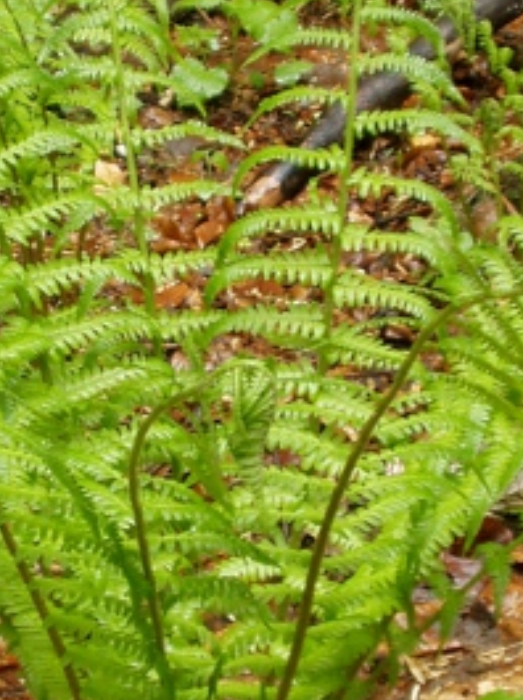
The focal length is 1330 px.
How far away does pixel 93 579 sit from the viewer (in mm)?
1754

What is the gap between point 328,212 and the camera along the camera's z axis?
7.12 feet

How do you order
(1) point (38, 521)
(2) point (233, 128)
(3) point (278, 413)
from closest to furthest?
(1) point (38, 521) < (3) point (278, 413) < (2) point (233, 128)

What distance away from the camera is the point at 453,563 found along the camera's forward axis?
9.66 ft

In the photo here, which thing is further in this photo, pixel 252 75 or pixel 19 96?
pixel 252 75

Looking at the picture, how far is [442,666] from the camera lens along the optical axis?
8.97 feet

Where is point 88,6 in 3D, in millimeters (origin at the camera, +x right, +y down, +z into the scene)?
(-332, -655, 2564)

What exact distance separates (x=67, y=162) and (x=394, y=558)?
5.68 feet

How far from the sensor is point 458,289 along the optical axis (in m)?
2.11

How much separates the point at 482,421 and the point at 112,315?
594mm

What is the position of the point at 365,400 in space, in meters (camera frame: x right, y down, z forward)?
(0.16, 0.08, 2.02)

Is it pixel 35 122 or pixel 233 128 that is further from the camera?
pixel 233 128

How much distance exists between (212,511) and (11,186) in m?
0.89

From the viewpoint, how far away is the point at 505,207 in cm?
333

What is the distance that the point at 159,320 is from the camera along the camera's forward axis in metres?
2.07

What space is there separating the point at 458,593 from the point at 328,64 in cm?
283

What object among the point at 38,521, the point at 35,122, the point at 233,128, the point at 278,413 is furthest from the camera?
the point at 233,128

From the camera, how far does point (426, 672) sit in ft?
8.93

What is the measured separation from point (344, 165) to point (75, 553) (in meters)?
0.79

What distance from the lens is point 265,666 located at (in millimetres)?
1838

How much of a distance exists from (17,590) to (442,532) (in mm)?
558

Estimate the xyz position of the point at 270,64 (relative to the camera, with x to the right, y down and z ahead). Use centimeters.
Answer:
(3, -92, 437)

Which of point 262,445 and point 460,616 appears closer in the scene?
point 262,445
